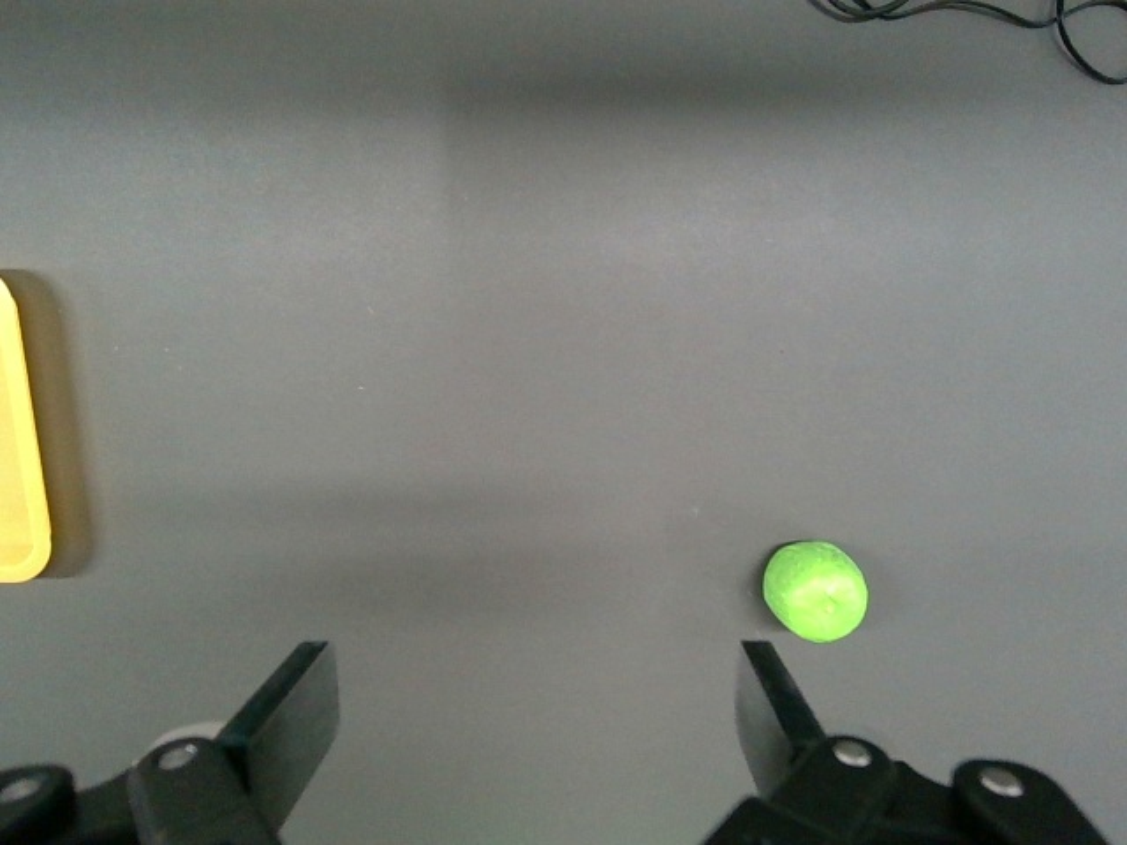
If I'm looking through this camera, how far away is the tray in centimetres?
54.8

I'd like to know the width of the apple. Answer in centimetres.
8.2

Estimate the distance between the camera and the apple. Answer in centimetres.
50.4

